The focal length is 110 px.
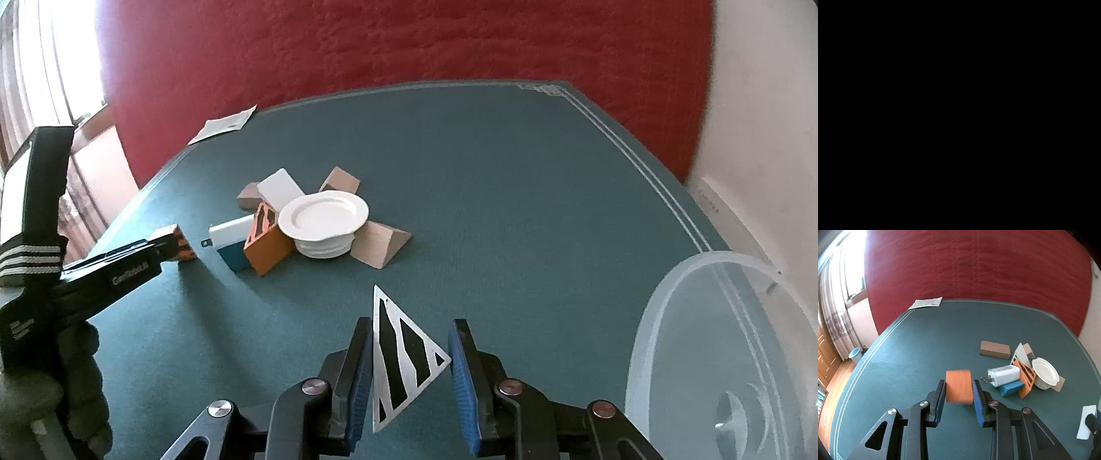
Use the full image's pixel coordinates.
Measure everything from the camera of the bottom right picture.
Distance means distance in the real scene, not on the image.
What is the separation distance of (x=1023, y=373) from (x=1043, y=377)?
3.8 cm

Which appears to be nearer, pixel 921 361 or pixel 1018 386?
pixel 1018 386

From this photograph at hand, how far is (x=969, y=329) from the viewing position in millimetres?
280

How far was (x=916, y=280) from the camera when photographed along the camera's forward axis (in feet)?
1.480

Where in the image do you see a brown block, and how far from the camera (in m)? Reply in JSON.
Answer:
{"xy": [995, 350], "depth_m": 0.198}

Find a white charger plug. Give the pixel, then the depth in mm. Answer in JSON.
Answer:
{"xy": [1003, 375], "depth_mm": 140}

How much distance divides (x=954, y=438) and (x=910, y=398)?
8.9 cm

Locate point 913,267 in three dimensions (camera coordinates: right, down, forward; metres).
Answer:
(-0.248, -0.455, 0.398)

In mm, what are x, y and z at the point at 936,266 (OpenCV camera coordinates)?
(-116, -428, 405)

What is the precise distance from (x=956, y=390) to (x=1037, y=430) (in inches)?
3.41

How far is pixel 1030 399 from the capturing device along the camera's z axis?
0.136 m

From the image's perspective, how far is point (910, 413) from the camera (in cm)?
6.2

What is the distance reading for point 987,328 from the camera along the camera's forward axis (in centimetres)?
28.3

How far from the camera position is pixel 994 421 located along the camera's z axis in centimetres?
6.3

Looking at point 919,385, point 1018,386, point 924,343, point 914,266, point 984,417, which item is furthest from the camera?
point 914,266

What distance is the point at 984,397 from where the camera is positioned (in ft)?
0.279

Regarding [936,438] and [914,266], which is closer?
[936,438]

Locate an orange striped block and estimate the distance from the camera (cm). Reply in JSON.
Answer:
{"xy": [1025, 378], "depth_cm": 13.3}

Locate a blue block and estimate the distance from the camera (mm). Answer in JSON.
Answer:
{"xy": [1010, 387], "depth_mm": 131}

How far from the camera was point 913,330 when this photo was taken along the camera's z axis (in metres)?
0.292

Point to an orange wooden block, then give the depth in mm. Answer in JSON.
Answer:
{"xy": [959, 386], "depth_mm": 113}

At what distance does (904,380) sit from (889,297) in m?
0.622
